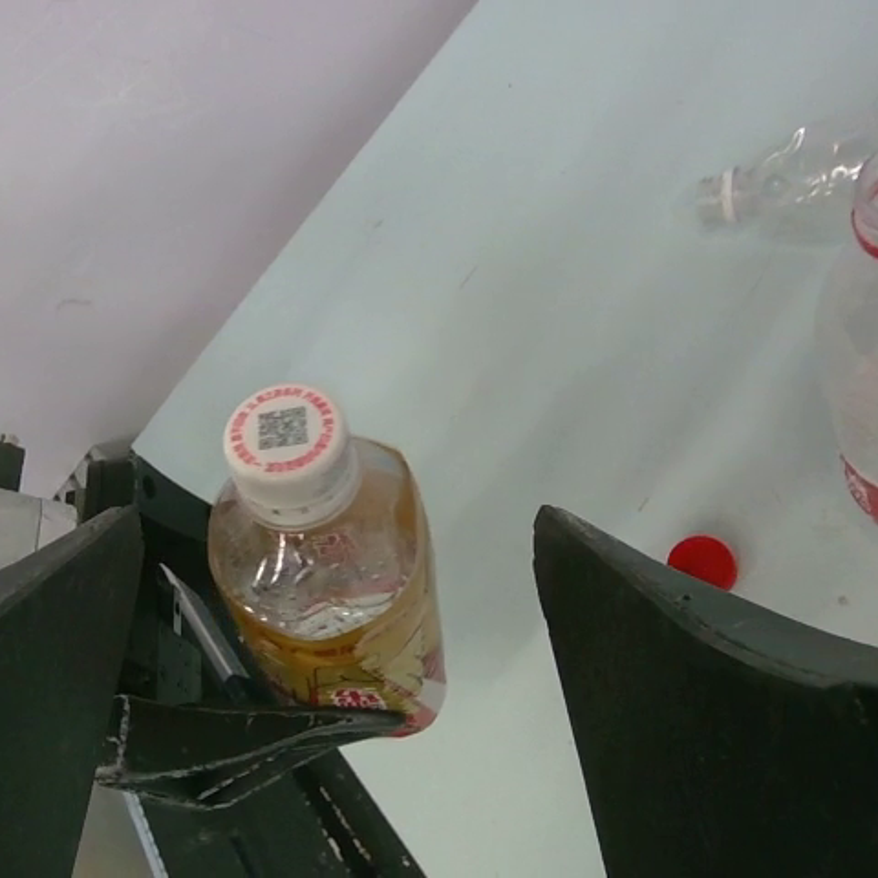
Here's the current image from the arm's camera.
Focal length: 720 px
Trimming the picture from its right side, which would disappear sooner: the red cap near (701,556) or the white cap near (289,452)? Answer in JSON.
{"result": "the red cap"}
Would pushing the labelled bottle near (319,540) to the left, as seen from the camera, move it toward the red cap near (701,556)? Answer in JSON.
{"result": "no"}
